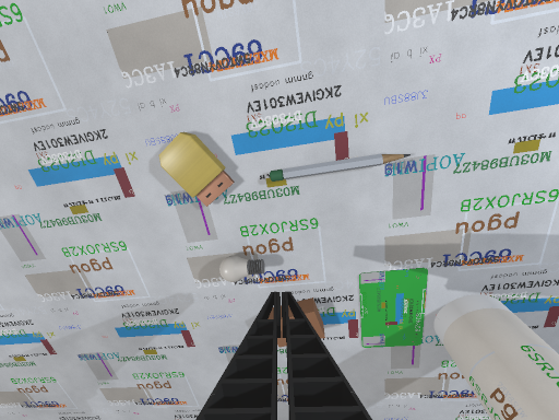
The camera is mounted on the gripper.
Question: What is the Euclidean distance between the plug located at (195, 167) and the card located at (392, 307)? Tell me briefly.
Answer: Looks like 19.8 cm.

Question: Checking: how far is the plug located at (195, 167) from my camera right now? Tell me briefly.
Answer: The camera is 16.0 cm from the plug located at (195, 167).

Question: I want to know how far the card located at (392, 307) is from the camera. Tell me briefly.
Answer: About 20.4 cm from the camera.

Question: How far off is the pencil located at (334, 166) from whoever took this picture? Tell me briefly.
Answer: Roughly 15.6 cm.

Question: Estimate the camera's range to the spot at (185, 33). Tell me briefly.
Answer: 14.1 cm from the camera.

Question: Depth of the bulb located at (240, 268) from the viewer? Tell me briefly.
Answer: It's about 18.0 cm away.

